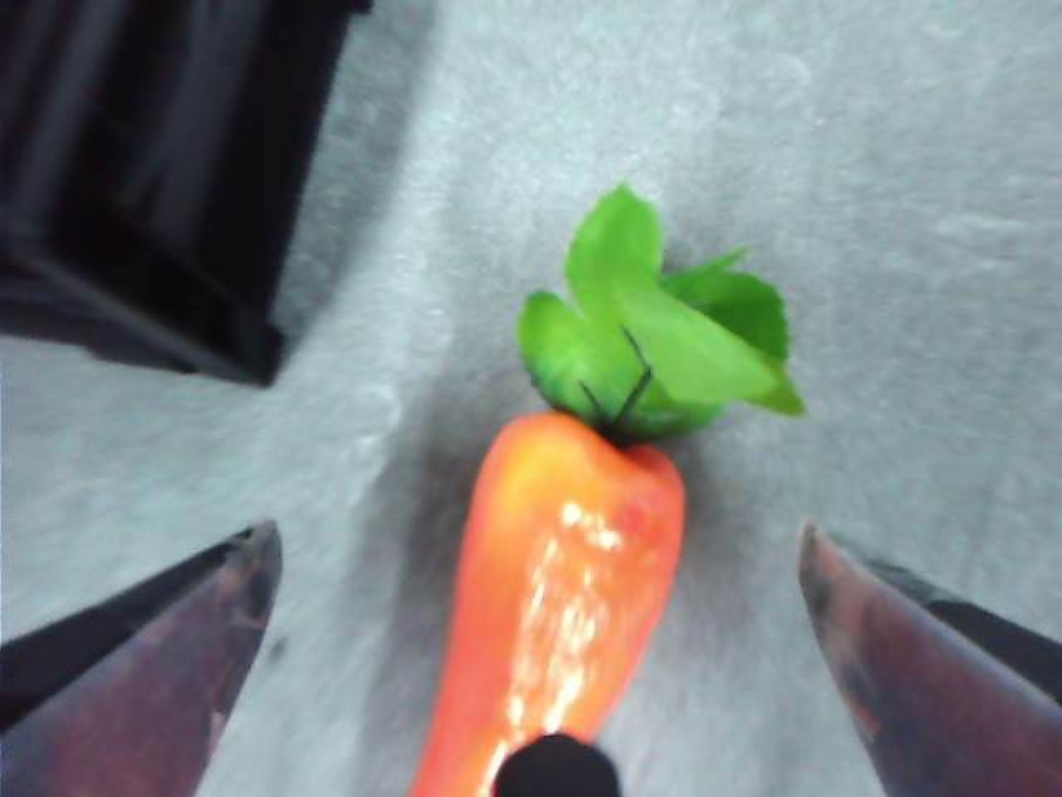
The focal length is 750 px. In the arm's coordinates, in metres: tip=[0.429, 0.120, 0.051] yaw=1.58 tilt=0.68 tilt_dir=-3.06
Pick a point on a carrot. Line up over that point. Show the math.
Carrot: at (565, 600)
Where the gripper would land: (543, 540)
Error right in the picture ≈ 0.004 m
Error up in the picture ≈ -0.010 m
Picture right, in the arm's axes = (cos(yaw), sin(yaw)) = (cos(1.58), sin(1.58)) = (-0.009, 1.000)
Picture up, in the arm's axes = (-sin(yaw), cos(yaw)) = (-1.000, -0.009)
Move = error right × picture right + error up × picture up = 0.004 × (-0.009, 1.000) + (-0.010) × (-1.000, -0.009) = (0.010, 0.004) m
New position = tip + move = (0.429, 0.120) + (0.010, 0.004) = (0.439, 0.124) m
Length of the move = √(0.010² + 0.004²) = 0.011 m
Lined up to begin with (within 0.02 m)? 0.011 < 0.02, so yes
